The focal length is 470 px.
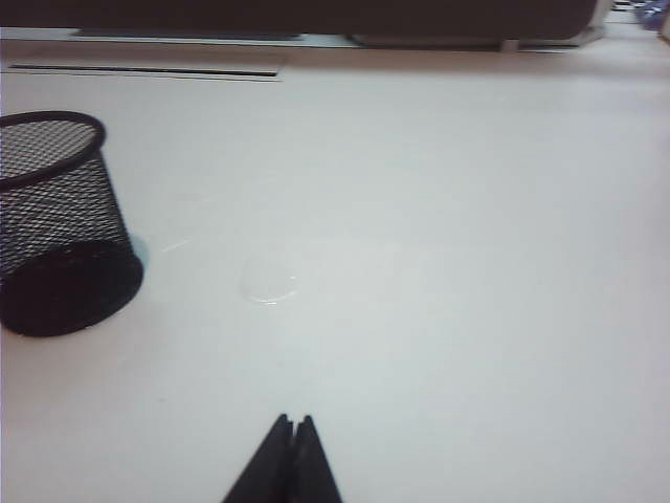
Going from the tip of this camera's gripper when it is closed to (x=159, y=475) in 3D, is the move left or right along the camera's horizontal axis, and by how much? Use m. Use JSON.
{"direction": "left", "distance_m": 0.070}

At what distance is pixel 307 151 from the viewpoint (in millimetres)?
453

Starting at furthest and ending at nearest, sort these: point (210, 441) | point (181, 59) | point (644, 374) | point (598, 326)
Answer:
point (181, 59) > point (598, 326) > point (644, 374) > point (210, 441)

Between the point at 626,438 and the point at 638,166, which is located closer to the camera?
the point at 626,438

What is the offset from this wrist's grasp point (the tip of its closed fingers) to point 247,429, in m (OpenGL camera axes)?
(-0.035, -0.048, -0.130)

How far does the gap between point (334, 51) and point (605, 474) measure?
0.639m

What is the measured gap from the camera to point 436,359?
258mm

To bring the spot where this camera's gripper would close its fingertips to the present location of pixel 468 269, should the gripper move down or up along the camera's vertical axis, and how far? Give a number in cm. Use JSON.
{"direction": "up", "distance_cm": 2.4}

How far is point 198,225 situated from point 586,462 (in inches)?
11.14

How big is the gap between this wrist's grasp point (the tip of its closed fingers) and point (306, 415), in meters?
0.141

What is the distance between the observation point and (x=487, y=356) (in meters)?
0.260

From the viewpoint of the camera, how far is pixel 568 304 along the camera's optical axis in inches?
11.47

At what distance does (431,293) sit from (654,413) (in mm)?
128

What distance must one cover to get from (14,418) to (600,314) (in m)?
0.320

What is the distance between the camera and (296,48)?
715mm

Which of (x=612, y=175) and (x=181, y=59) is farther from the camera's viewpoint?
(x=181, y=59)

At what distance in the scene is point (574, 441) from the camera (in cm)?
22.1

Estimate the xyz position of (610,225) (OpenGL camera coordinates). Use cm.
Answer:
(20.0, 1.8, -35.5)

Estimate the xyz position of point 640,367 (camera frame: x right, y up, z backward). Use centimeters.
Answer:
(15.9, -6.2, -25.4)

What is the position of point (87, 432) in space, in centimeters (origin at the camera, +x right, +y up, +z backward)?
(-12.0, -8.6, -22.5)

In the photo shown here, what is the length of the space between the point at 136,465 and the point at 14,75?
622 millimetres

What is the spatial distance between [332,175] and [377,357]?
202 mm

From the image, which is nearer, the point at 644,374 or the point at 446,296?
the point at 644,374

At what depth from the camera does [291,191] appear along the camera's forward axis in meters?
0.396

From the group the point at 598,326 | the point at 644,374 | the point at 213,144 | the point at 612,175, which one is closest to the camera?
the point at 644,374

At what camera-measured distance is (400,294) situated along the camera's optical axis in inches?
11.71

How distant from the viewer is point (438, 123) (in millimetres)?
504
